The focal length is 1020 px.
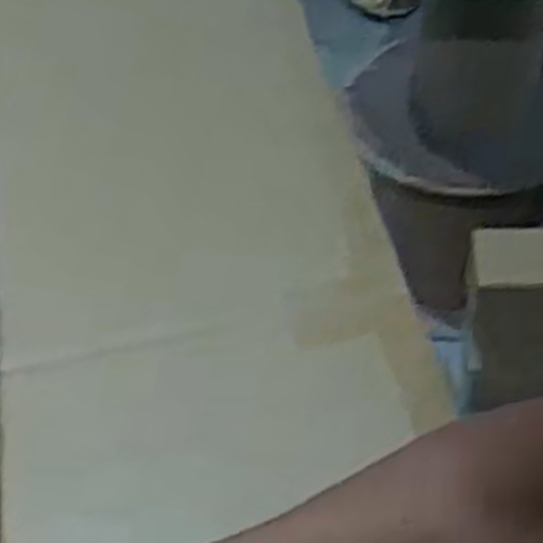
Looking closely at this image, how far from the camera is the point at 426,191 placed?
1.301 meters

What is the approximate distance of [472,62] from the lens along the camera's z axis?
130.0 centimetres

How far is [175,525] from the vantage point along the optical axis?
0.541 meters

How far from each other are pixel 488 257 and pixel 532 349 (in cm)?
12.8

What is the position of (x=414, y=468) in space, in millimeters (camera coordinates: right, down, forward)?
(58, 80, 418)

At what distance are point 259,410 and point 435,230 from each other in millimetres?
805

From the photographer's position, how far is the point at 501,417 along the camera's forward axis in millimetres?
429

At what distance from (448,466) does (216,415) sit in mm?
167

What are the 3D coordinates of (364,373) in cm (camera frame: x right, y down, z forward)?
(5.2, 5.6, 56.6)

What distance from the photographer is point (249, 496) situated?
0.547m

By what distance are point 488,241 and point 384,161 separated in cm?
17.4

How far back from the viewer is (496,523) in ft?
1.357

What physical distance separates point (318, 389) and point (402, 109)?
93.1cm

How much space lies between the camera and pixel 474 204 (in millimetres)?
1315

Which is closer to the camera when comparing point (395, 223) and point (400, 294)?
point (400, 294)

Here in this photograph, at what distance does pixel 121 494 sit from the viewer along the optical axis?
1.765 feet

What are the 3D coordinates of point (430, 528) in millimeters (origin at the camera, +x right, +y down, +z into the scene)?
(63, 102, 406)

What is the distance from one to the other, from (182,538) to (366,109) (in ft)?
3.208

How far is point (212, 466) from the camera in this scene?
1.784 ft

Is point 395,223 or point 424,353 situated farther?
point 395,223
